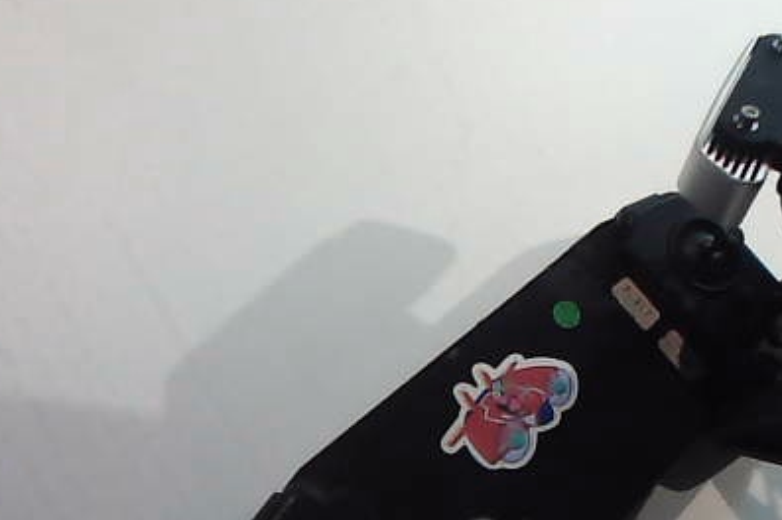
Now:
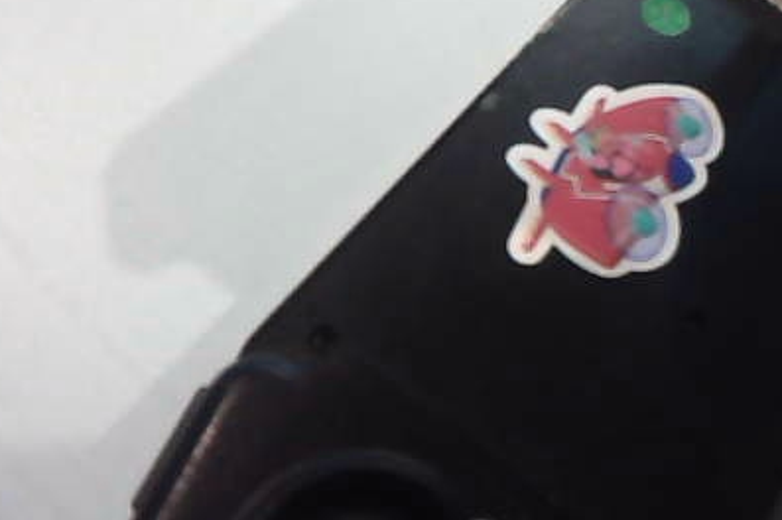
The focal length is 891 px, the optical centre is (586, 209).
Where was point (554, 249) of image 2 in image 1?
[465, 447]
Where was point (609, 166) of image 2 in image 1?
[507, 403]
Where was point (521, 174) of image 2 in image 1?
[458, 400]
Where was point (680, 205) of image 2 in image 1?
[540, 433]
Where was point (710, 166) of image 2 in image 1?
[563, 413]
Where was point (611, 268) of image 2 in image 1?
[492, 464]
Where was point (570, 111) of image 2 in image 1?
[495, 366]
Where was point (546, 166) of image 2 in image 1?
[473, 398]
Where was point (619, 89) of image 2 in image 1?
[526, 357]
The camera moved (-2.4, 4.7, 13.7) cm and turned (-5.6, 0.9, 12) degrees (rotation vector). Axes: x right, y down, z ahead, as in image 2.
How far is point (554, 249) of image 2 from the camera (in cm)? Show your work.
Match in image 1: (465, 447)
Lens distortion: small
Corrected for the turn = (465, 447) rotated by (5.6, -0.9, -12) degrees = (496, 378)
Shift in y = 378 - 249 = 129 px
Pixels from centre = 378 - 209 = 169 px
Depth = (focal length * move down - pixels from centre * move ahead) / shift = (891 * 4.7 - 169 * 13.7) / 129 = (4187.7 - 2315.3) / 129 = 1872.4 / 129 = 14.5 cm
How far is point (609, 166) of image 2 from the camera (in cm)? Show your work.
Match in image 1: (507, 403)
Lens distortion: small
Corrected for the turn = (507, 403) rotated by (5.6, -0.9, -12) degrees = (527, 328)
Shift in y = 328 - 166 = 162 px
Pixels from centre = 328 - 209 = 119 px
Depth = (focal length * move down - pixels from centre * move ahead) / shift = (891 * 4.7 - 119 * 13.7) / 162 = (4187.7 - 1630.3) / 162 = 2557.4 / 162 = 15.8 cm
